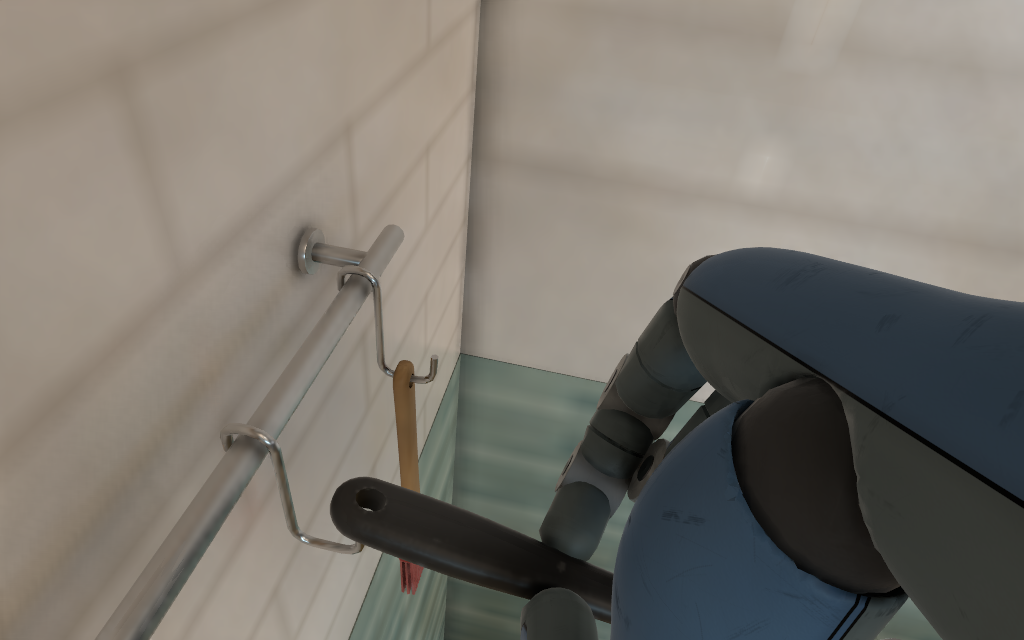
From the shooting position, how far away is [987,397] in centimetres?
8.0

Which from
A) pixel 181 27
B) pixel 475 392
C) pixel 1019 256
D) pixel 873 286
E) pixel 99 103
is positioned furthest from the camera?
pixel 475 392

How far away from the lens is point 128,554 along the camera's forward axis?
221 millimetres

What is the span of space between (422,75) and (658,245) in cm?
35.5

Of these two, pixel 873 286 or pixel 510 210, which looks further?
pixel 510 210

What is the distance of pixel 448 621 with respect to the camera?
1.375 m

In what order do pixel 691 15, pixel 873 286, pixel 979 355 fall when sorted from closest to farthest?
pixel 979 355, pixel 873 286, pixel 691 15

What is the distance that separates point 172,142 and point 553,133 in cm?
48.9

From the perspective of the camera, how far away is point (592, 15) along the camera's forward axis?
0.569m

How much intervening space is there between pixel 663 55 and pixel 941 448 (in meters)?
0.569

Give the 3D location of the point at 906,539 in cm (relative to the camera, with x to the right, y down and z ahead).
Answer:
(5.4, 3.0, 8.5)

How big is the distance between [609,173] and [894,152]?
271 mm

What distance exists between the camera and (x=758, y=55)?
563mm

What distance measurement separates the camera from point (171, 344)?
22.2 cm

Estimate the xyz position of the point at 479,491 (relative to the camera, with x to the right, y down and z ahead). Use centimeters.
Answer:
(-5.5, 29.2, 105.4)

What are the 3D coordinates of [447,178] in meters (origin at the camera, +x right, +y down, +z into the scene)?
(-0.061, -0.135, 0.588)

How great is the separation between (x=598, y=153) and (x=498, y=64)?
0.135 meters

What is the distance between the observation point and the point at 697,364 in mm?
170

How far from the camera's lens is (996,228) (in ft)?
2.027

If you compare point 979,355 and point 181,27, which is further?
point 181,27

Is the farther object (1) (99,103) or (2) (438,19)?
(2) (438,19)

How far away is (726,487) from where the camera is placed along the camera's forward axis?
0.362 ft

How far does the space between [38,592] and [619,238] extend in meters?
0.611
